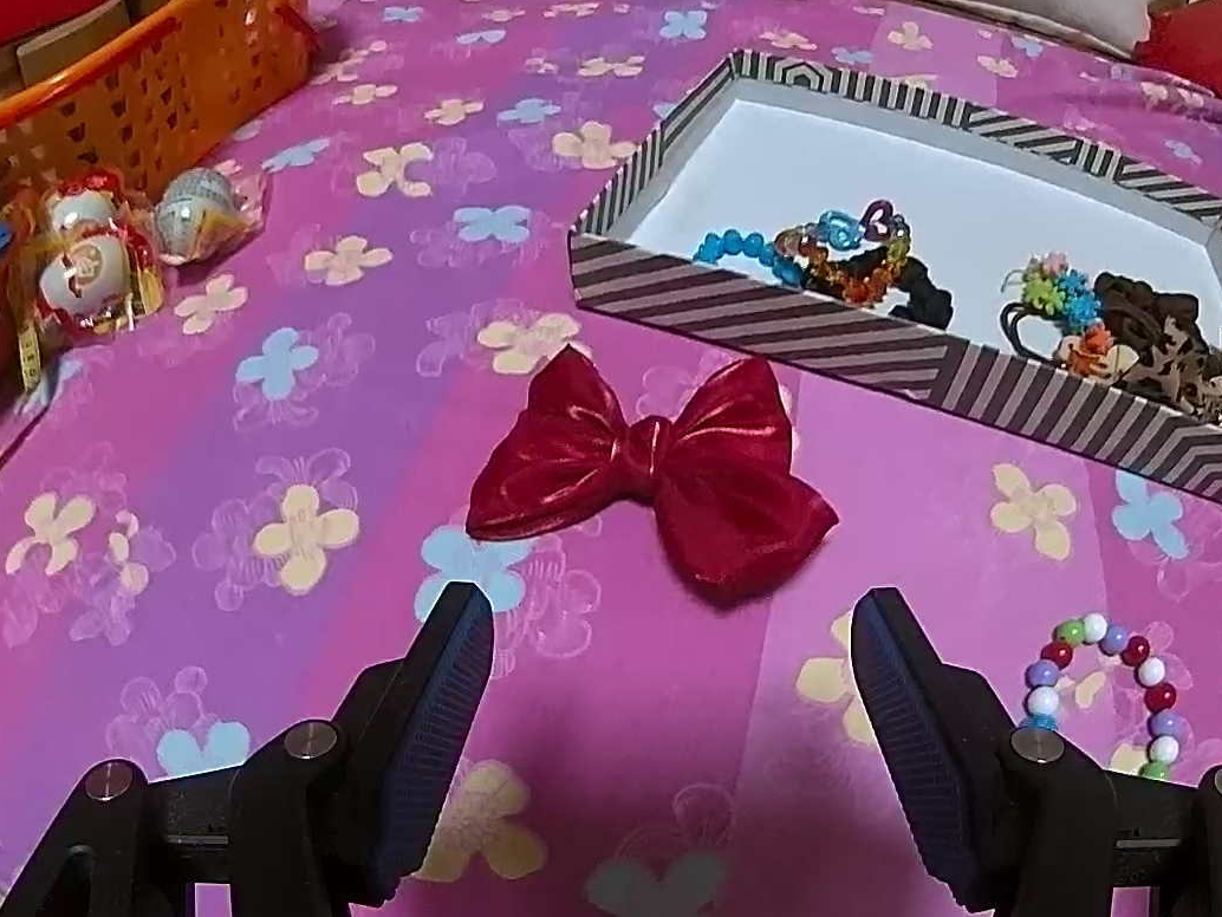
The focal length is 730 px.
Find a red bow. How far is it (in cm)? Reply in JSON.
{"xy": [651, 472], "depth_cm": 22.0}
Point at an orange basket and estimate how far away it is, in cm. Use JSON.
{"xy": [134, 93], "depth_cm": 30.5}
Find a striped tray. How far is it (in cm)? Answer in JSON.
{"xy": [927, 389], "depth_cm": 25.5}
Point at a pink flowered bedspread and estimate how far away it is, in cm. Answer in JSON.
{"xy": [228, 507], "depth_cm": 22.5}
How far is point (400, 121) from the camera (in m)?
0.416
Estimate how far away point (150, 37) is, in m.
0.292
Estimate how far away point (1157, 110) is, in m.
0.501
